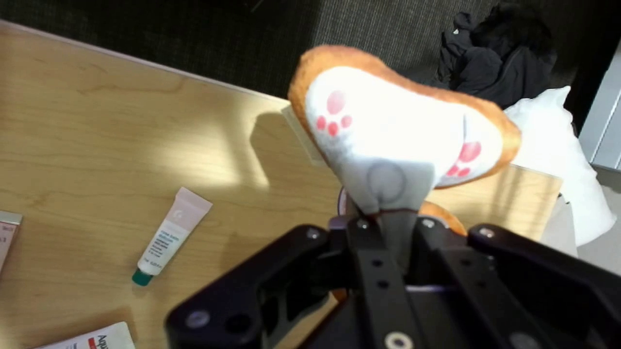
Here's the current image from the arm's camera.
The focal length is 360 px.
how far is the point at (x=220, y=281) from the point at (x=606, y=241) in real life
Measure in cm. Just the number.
147.0
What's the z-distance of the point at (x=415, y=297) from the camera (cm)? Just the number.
9.3
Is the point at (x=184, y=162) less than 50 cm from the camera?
yes
